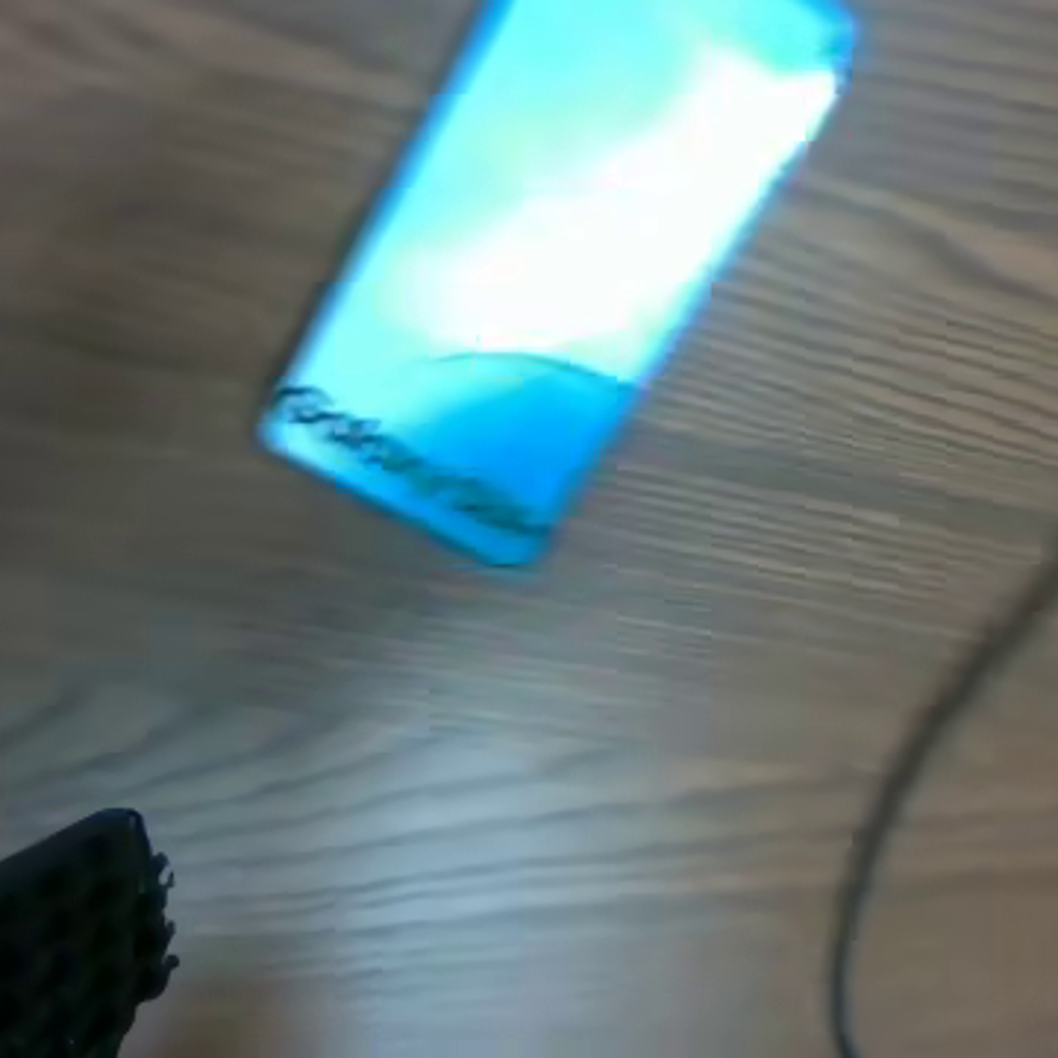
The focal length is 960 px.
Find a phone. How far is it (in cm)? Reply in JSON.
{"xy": [533, 268], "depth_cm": 22.3}
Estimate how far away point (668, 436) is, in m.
0.251
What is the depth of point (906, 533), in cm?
27.5
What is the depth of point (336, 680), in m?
0.250
